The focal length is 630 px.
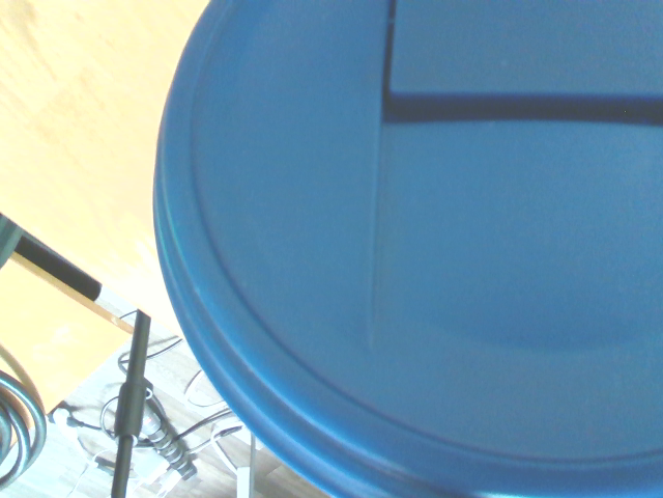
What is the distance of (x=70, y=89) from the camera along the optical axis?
33.6 cm

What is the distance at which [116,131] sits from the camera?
1.152ft

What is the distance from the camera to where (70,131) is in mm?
348

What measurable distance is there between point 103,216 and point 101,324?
28.1cm

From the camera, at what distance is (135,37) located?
1.067 feet

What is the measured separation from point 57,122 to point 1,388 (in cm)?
42.2

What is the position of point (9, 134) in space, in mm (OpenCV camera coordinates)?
(-175, -59, 344)

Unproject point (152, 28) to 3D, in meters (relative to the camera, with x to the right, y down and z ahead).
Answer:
(-0.092, -0.110, 0.323)

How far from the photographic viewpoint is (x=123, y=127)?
1.149ft

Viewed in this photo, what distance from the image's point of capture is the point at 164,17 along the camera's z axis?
0.32 metres

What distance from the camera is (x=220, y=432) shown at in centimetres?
206.3

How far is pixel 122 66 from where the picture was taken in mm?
333

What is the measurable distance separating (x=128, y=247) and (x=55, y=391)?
1.195 feet

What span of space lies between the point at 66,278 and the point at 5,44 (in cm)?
32.1

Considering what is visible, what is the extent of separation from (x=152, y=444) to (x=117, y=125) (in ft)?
6.22

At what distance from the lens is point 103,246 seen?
39.2cm

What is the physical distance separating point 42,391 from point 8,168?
40.0 centimetres

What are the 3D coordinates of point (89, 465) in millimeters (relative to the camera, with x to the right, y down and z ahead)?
(-830, 758, 2166)
